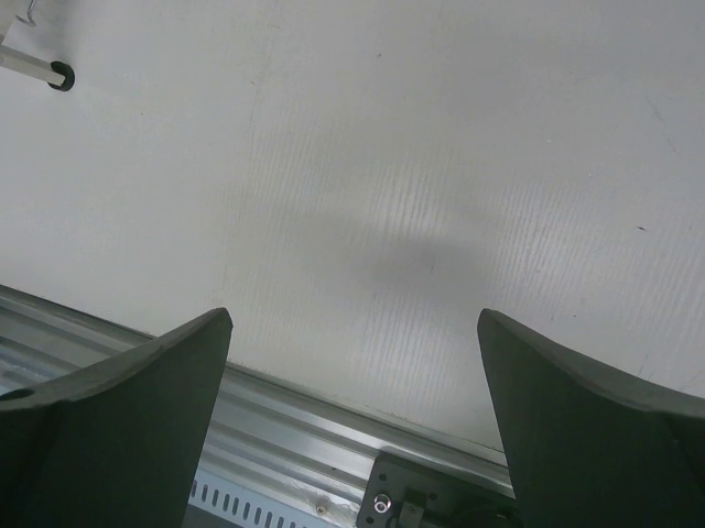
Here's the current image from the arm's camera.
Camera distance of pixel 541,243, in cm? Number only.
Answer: 29.5
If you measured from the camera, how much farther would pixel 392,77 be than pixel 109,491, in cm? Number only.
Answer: 22.6
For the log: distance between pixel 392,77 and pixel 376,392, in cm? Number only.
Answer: 23.6
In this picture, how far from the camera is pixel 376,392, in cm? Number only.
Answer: 33.6
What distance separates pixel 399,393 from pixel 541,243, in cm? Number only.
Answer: 15.2
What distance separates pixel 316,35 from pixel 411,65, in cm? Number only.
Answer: 7.5
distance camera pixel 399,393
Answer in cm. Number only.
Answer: 33.2
